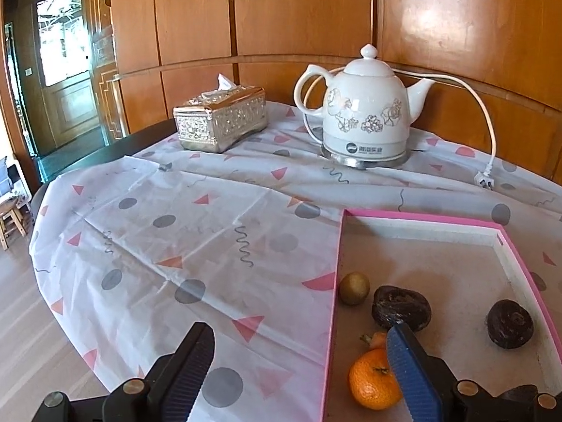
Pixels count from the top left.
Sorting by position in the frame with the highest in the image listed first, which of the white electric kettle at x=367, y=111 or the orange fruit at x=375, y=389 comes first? the white electric kettle
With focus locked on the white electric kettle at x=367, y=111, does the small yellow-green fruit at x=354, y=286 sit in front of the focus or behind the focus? in front of the focus
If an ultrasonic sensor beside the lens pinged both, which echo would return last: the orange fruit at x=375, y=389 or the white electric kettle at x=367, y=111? the white electric kettle
